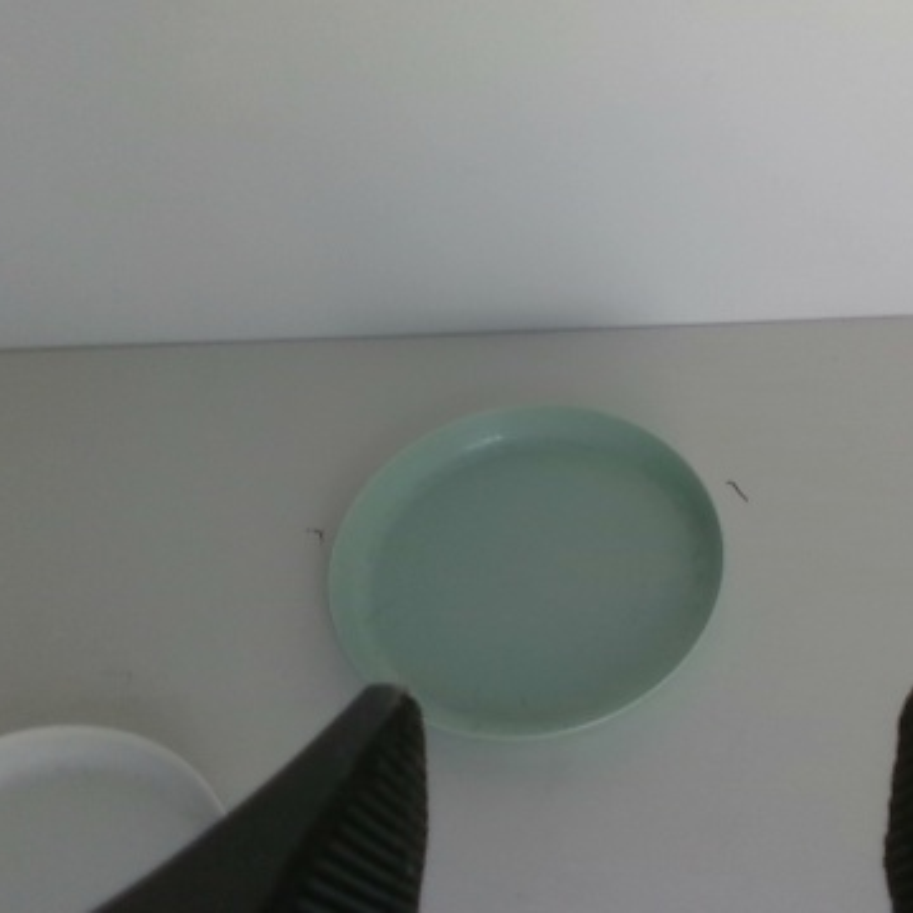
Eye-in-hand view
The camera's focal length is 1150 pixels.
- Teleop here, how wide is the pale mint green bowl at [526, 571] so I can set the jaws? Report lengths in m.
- 0.184 metres.
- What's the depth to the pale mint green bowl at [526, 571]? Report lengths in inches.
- 21.6 inches.
